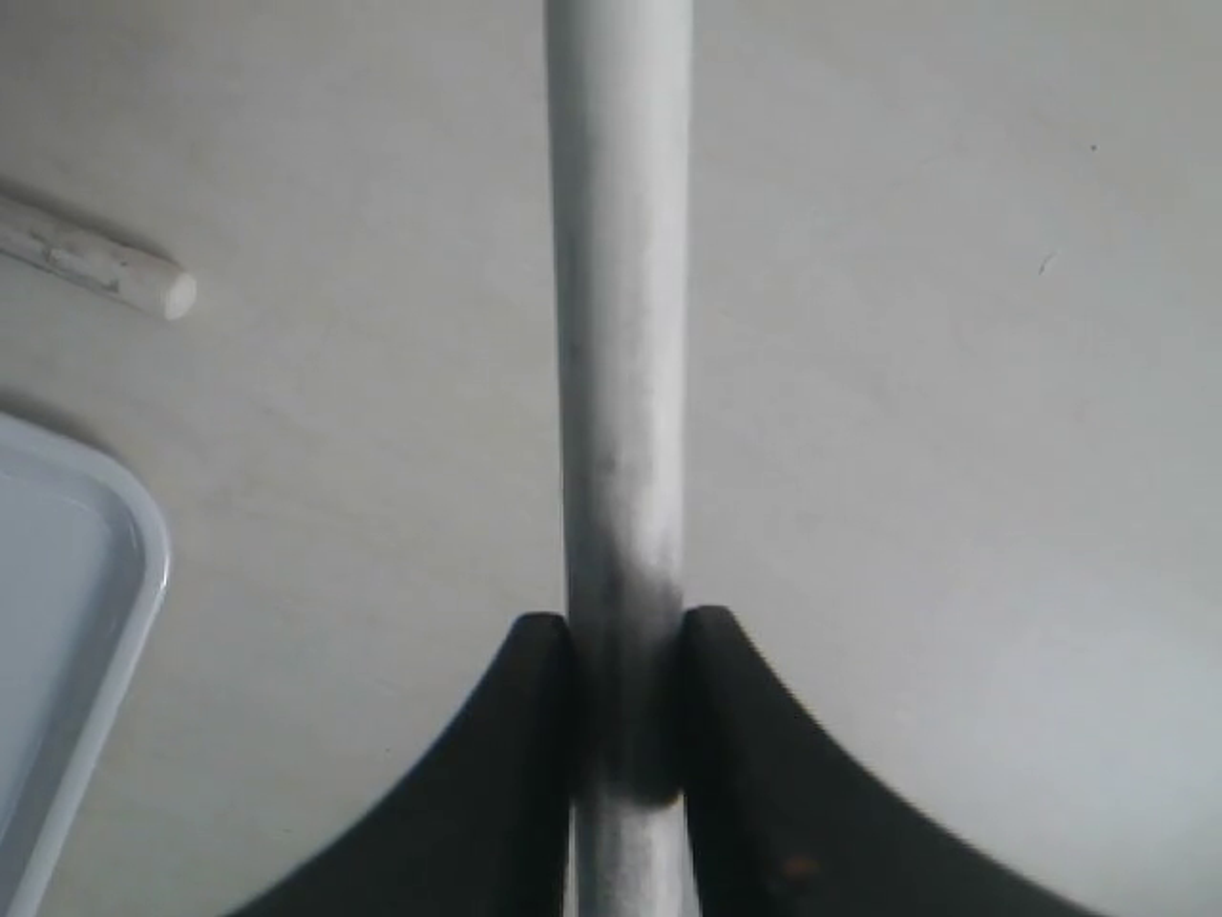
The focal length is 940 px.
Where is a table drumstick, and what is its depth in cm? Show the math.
Position in the image: (96, 266)
Edge pixels: (82, 285), (103, 236)
Apparent size = √((103 - 82)² + (285 - 236)²) = 53 px
Physical size ≈ 1.4 cm
Distance = focal length × physical size / apparent size = 940 × 1.4 / 53 = 24.8 cm
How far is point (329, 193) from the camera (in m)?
0.261
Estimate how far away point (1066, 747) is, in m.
0.308
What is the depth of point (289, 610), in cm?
26.9
